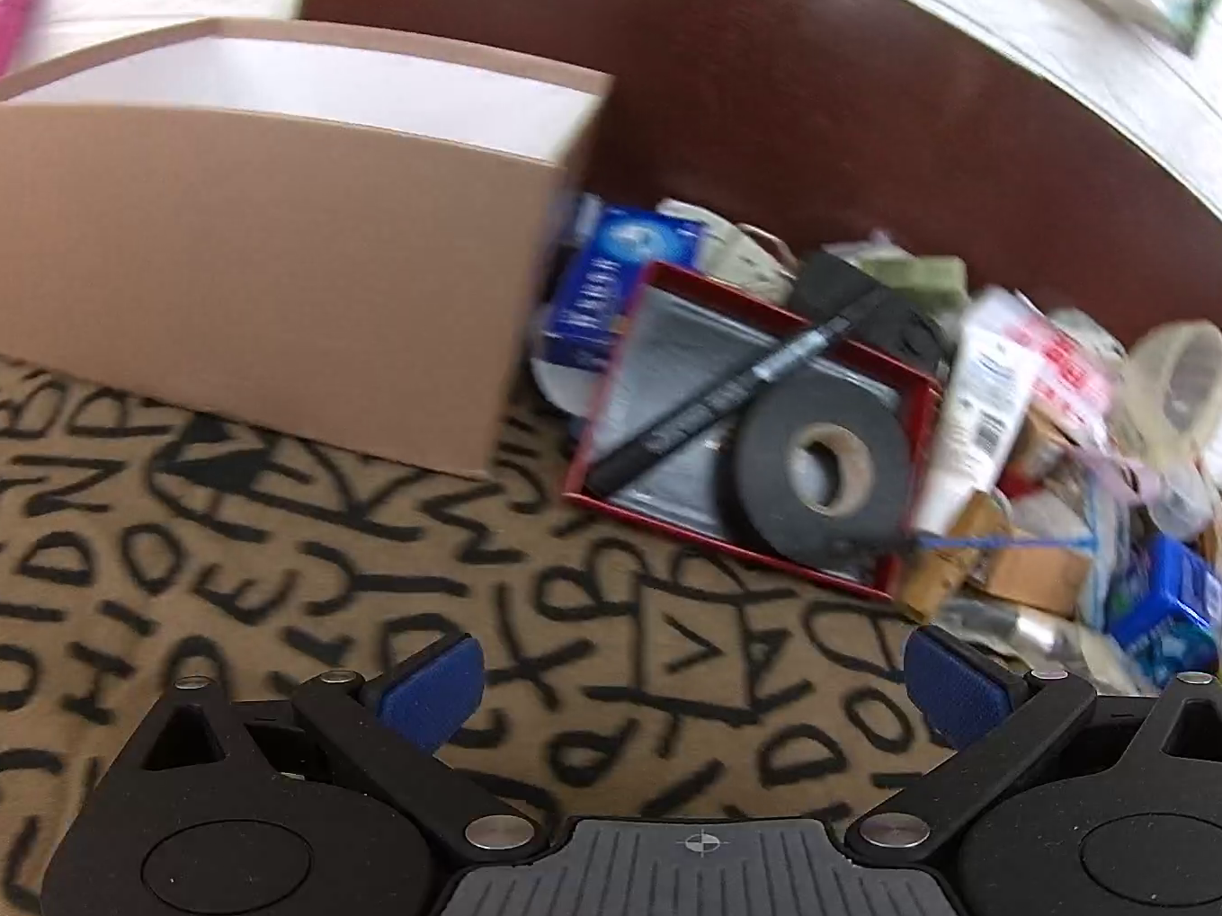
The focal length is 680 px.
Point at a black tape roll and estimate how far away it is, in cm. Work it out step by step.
Location: (822, 414)
Opposite edges: (820, 373), (820, 566)
Span in the image = 566 - 373 = 193 px
Actual span ~ 7.8 cm
Distance from the camera = focal length * actual span / span in the image = 680 * 7.8 / 193 = 27.5 cm
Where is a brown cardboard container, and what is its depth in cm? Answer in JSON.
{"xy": [298, 227], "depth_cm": 16.4}
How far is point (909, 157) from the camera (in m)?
0.41
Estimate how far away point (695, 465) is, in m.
0.26
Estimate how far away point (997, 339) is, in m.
0.34
